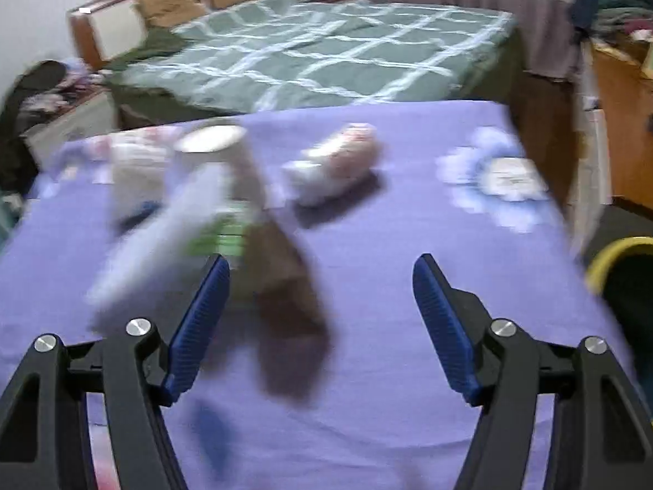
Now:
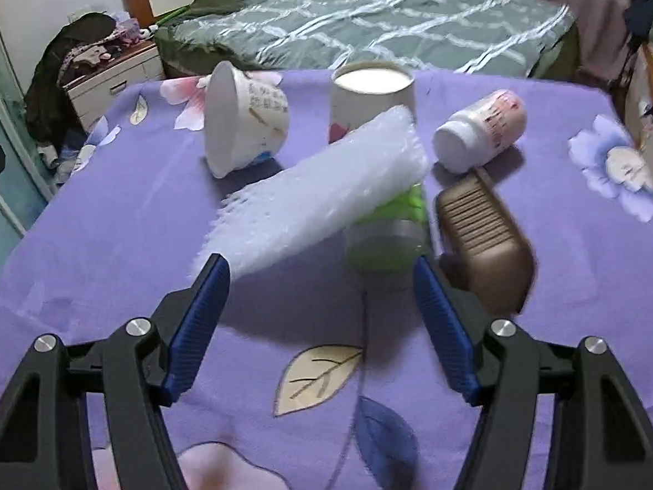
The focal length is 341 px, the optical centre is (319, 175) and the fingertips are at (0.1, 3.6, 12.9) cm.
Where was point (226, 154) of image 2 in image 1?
[121, 206]
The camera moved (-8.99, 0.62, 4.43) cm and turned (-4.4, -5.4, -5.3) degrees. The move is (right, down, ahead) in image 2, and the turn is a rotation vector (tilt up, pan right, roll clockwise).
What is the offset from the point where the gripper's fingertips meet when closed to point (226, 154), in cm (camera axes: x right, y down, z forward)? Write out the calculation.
Same point in image 1: (121, 206)
Lens distortion: too large to triangulate
Estimated depth ≈ 25.4 cm
Right of the camera ≈ -7.1 cm
Down from the camera ≈ -1.7 cm
From the fingertips = (right, down, depth) - fingertips = (-7.1, -1.7, 25.4) - (0.1, 3.6, 12.9) = (-7.2, -5.3, 12.5) cm
Between the fingers? no
